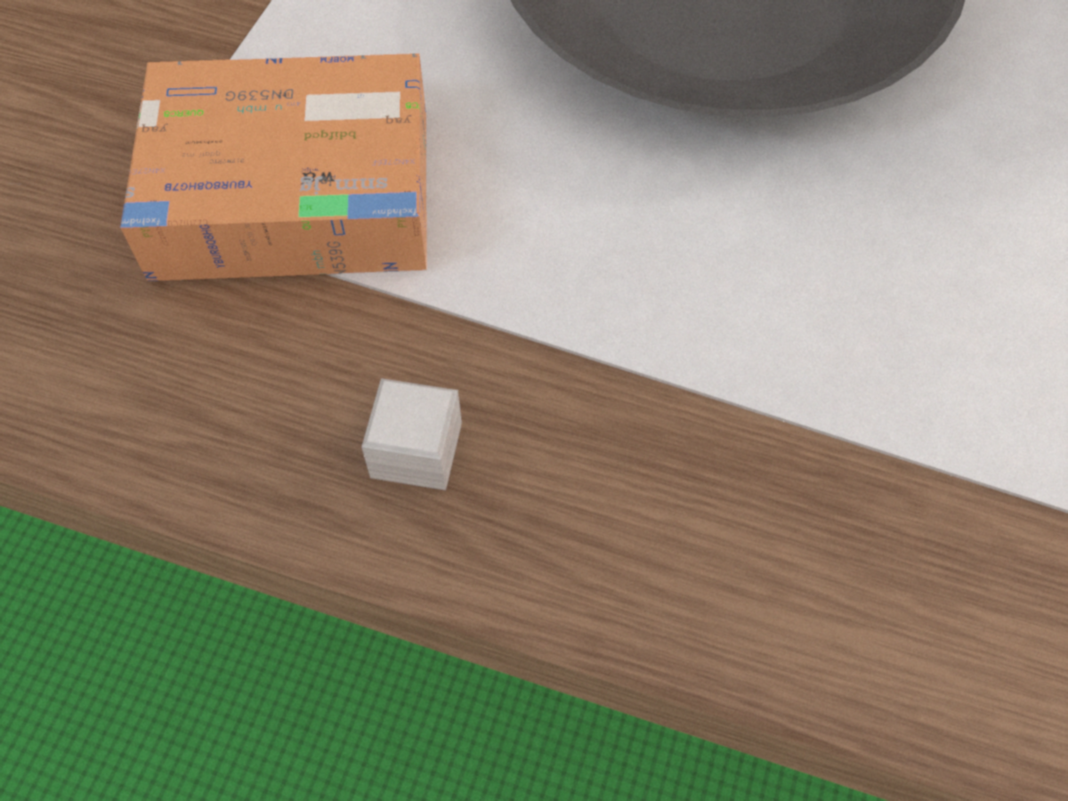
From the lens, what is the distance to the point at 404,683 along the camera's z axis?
3.680 feet

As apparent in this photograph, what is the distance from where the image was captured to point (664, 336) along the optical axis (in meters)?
0.340

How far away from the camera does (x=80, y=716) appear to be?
1.105m

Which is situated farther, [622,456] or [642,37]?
[642,37]

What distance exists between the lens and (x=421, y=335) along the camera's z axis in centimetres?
34.2

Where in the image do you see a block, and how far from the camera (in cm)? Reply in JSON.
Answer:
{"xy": [412, 433], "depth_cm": 30.1}

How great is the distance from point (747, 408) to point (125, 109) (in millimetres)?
233

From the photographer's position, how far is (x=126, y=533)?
1.061ft

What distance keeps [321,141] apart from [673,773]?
2.878 ft

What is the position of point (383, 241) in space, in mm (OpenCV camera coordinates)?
(-45, -47, 338)

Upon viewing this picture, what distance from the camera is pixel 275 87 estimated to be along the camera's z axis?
352 mm

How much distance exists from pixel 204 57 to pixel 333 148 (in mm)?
93

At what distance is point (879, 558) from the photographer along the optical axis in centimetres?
30.7

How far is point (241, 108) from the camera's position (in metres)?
0.348

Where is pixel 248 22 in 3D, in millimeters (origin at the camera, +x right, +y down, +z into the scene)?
(-102, -136, 408)

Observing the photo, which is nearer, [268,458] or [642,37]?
[268,458]

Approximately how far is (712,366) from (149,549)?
173 mm

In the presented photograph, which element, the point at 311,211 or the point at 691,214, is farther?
the point at 691,214
